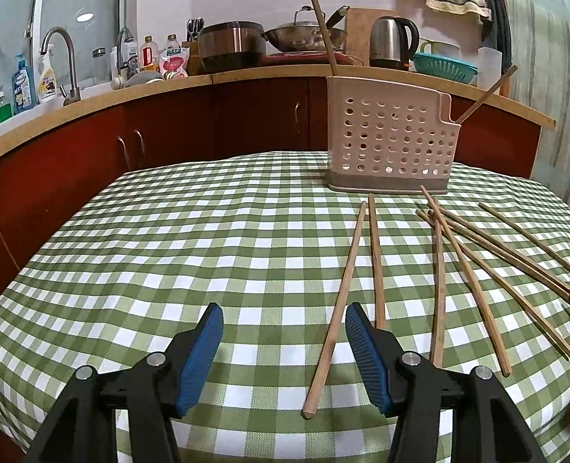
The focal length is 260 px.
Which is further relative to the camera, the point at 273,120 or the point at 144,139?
the point at 273,120

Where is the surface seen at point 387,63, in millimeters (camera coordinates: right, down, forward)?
(348, -582, 712)

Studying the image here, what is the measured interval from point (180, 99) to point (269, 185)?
22.67 inches

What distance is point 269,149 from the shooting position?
2.826 feet

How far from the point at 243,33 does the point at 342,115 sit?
0.869 metres

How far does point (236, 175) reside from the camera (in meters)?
0.389

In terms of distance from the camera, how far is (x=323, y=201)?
0.309 metres

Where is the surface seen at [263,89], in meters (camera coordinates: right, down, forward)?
(-0.068, -0.458, 0.751)

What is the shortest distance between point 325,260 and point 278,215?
0.087m

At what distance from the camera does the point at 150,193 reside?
1.176 feet

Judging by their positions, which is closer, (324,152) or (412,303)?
(412,303)

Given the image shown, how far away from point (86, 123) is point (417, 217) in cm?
66.7

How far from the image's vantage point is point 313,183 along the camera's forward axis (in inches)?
13.93

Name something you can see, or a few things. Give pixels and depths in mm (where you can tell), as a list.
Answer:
- green checked tablecloth [201, 246]: 240 mm
- kettle [391, 41]: 667 mm
- sink tap [74, 71]
- pale perforated utensil holder [389, 140]: 288 mm

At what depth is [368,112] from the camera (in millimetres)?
273

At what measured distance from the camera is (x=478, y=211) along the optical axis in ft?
0.940

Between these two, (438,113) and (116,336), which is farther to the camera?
(438,113)

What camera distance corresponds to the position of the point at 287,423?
105 millimetres
